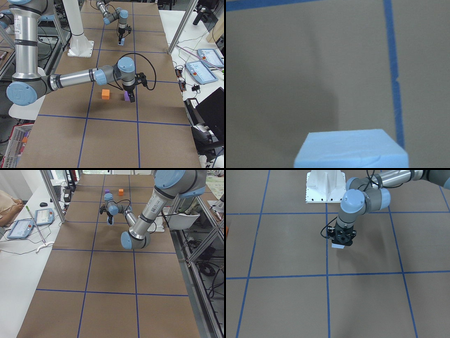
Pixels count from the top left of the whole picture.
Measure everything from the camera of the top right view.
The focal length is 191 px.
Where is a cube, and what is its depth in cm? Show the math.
Location: (351, 155)
Opposite edges: (298, 153), (407, 153)
Span in the image = 407 − 298 = 109 px
Physical span ≈ 6.4 cm
Depth = focal length × physical span / span in the image = 191 × 6.4 / 109 = 11.2 cm
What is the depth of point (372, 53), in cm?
21.7
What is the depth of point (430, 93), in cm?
22.9
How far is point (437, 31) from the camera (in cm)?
22.6
